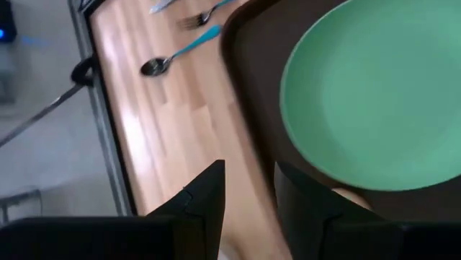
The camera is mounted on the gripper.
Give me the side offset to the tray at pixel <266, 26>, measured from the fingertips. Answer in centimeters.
4.9 centimeters to the right, approximately.
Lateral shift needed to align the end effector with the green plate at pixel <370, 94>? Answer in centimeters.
Should be 18.6 centimeters to the right.
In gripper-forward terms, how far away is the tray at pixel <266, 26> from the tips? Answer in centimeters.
Around 34.4 centimeters forward.
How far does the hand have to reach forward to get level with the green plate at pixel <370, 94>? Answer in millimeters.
I'd say 232 millimeters.
